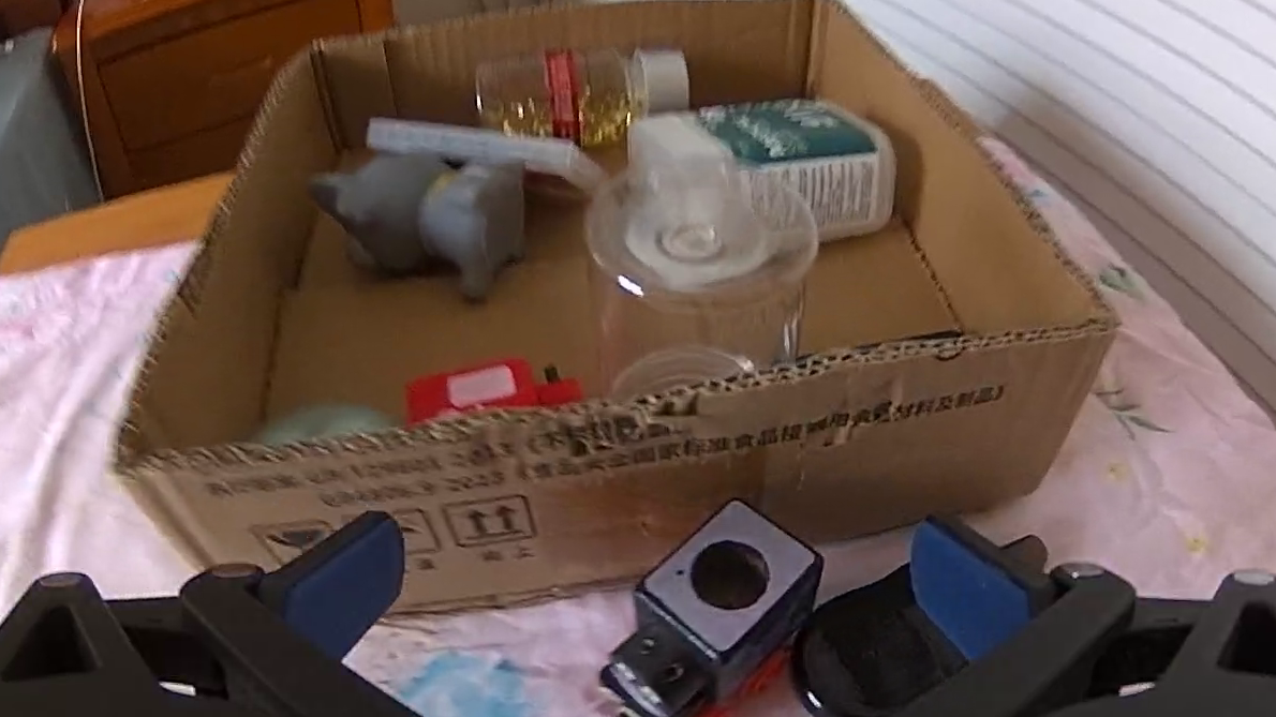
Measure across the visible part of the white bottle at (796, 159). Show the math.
Physical size ≈ 8.5 cm
Opposite edges: (679, 113), (893, 198)
Size in pixels = sqrt((893 - 679)^2 + (198 - 113)^2) = 230 px
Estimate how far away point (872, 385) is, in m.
0.175
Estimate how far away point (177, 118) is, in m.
0.934
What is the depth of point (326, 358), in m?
0.260
